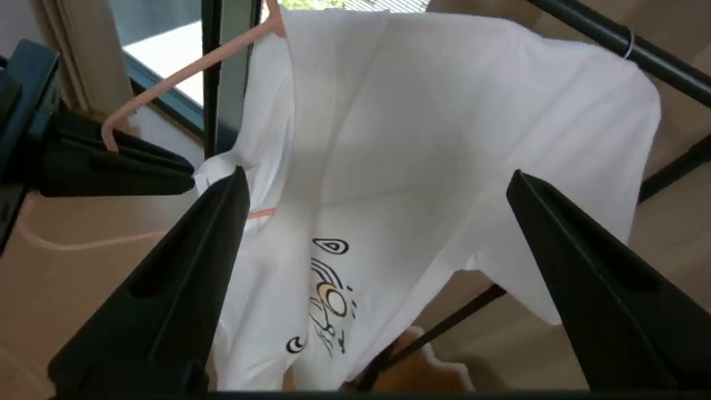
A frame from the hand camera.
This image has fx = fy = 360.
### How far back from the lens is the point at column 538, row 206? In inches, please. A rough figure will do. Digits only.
5

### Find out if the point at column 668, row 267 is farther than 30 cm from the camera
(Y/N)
Y

